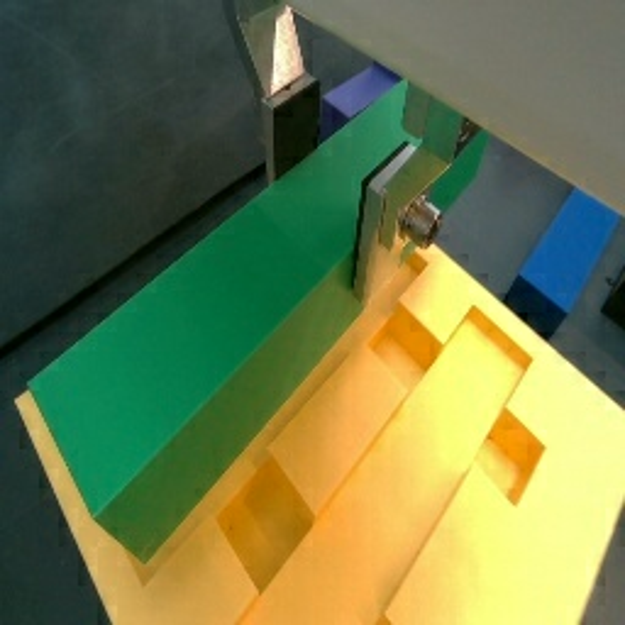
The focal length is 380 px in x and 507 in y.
1. What depth would a depth sensor at the camera report for the spot at (147, 335)? Measure in inches. Roughly is fine.
4 inches
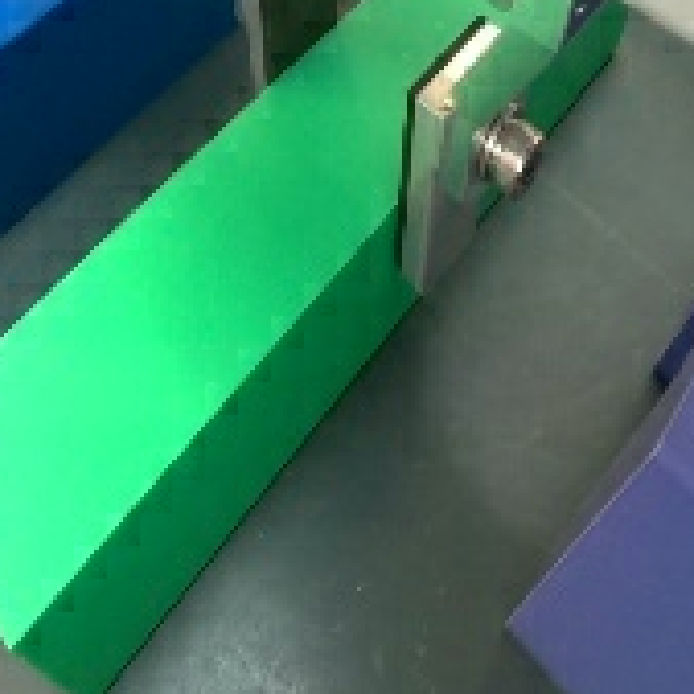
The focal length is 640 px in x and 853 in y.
2. What depth would a depth sensor at the camera report for the spot at (71, 223)? Measure in inches. Roughly is fine.
7 inches
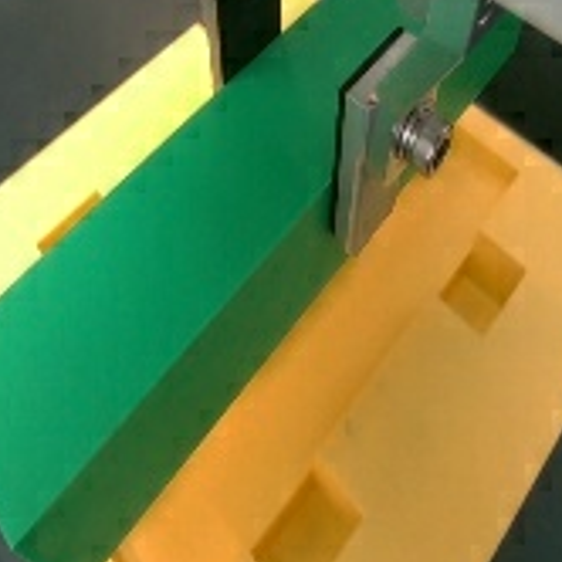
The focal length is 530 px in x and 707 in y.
3. What depth would a depth sensor at the camera report for the spot at (93, 238)? Measure in inches. Roughly is fine.
5 inches
